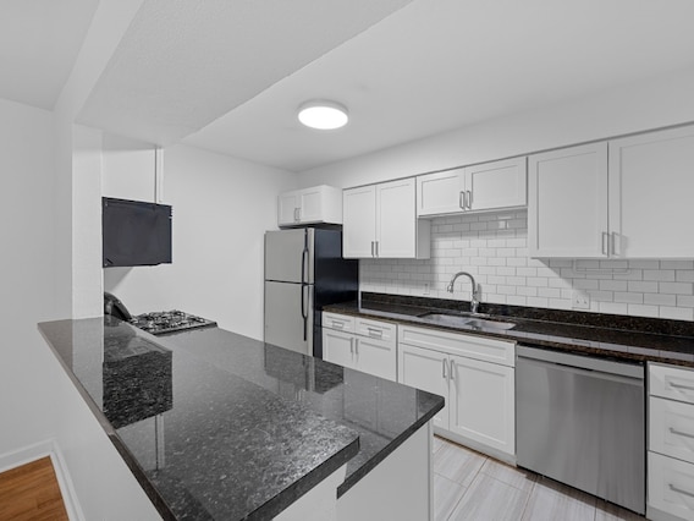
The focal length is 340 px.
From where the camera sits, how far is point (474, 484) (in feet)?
6.94

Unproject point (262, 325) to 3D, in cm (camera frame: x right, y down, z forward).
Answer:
(-94, 73, 384)

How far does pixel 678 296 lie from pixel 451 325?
4.70 ft

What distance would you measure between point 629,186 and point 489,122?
106cm

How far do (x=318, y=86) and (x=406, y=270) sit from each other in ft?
6.56

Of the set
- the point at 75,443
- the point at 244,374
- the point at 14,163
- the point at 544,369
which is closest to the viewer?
the point at 244,374

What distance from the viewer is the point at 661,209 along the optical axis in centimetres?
192

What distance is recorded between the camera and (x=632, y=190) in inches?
79.4

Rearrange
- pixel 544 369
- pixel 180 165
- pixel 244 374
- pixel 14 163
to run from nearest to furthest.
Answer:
pixel 244 374 → pixel 544 369 → pixel 14 163 → pixel 180 165

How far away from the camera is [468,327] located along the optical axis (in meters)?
2.66

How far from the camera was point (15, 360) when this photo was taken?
2.44 meters

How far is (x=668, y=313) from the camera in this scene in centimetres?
211

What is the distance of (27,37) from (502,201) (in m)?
2.90

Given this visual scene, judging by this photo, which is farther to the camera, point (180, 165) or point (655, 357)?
point (180, 165)

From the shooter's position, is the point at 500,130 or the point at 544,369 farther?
the point at 500,130

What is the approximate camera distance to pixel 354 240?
3538 mm

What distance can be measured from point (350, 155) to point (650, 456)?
10.6 feet

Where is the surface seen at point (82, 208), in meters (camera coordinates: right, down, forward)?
(-1.36, -0.27, 1.81)

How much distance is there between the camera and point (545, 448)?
2.07 m

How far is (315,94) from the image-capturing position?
224cm

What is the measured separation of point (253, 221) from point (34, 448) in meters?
2.49

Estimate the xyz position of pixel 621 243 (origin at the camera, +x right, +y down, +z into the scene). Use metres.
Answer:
(1.72, -0.10, 2.05)
